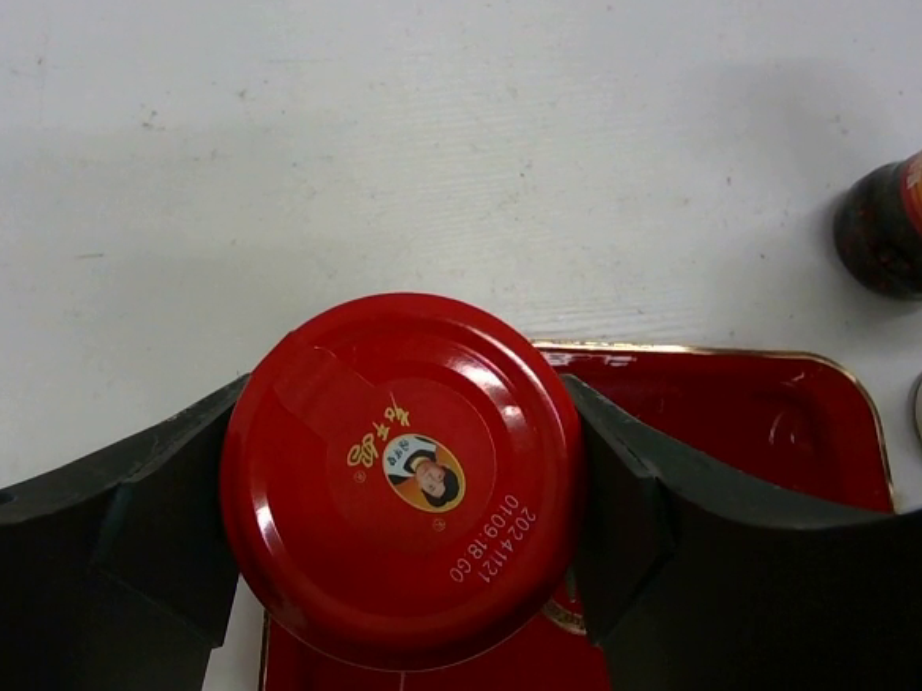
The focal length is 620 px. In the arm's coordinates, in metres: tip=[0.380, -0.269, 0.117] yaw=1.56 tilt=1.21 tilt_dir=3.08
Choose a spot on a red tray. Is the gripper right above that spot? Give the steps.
Red tray: at (783, 415)
Spot straight below the gripper: (407, 389)
Error right in the image ≈ 0.171 m
Error up in the image ≈ 0.013 m, ignoring height (the point only appears below the landing spot because of the viewpoint)
Image right, in the arm's axes = (cos(yaw), sin(yaw)) = (cos(1.56), sin(1.56)) = (0.011, 1.000)
Image up, in the arm's axes = (-sin(yaw), cos(yaw)) = (-1.000, 0.011)
Move = error right × image right + error up × image up = 0.171 × (0.011, 1.000) + 0.013 × (-1.000, 0.011) = (-0.011, 0.171) m
New position = tip + move = (0.380, -0.269) + (-0.011, 0.171) = (0.369, -0.098) m
Length of the move = √((-0.011)² + 0.171²) = 0.171 m
Lined up (within 0.02 m)? 0.171 ≥ 0.02, so no
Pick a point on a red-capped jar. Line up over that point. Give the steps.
Red-capped jar: at (401, 461)
Spot straight below the gripper: (407, 389)
Error right in the image ≈ -0.005 m
Error up in the image ≈ -0.021 m
Image right, in the arm's axes = (cos(yaw), sin(yaw)) = (cos(1.56), sin(1.56)) = (0.011, 1.000)
Image up, in the arm's axes = (-sin(yaw), cos(yaw)) = (-1.000, 0.011)
Move = error right × image right + error up × image up = -0.005 × (0.011, 1.000) + (-0.021) × (-1.000, 0.011) = (0.021, -0.005) m
New position = tip + move = (0.380, -0.269) + (0.021, -0.005) = (0.401, -0.274) m
Length of the move = √(0.021² + (-0.005)²) = 0.022 m
Lined up already (within 0.02 m)? 0.022 ≥ 0.02, so no
